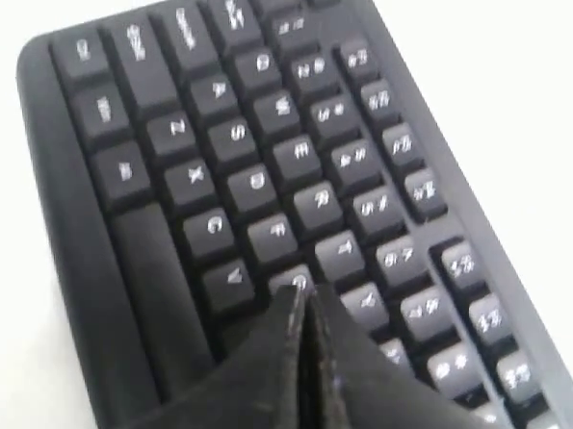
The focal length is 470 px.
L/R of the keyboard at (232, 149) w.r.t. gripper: Left
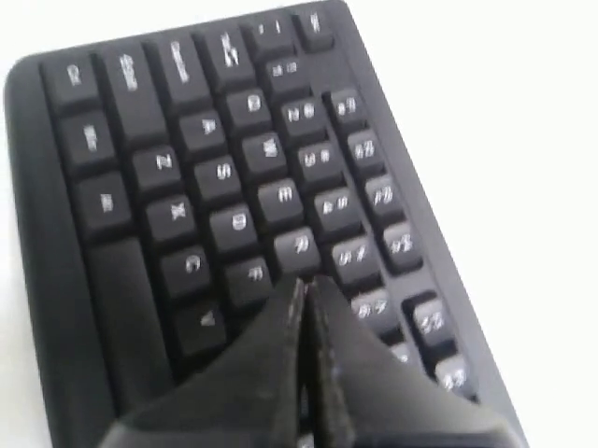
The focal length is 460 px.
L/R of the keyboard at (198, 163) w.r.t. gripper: Left
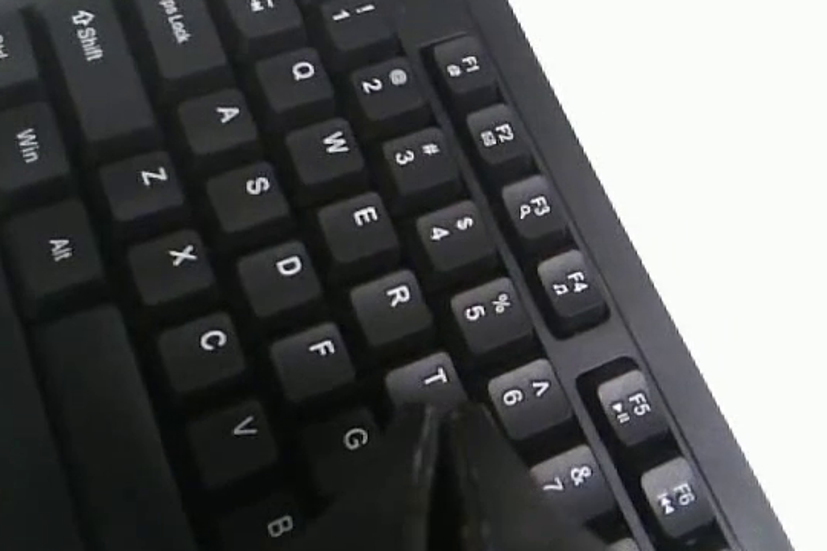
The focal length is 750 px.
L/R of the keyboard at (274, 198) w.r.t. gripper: Left
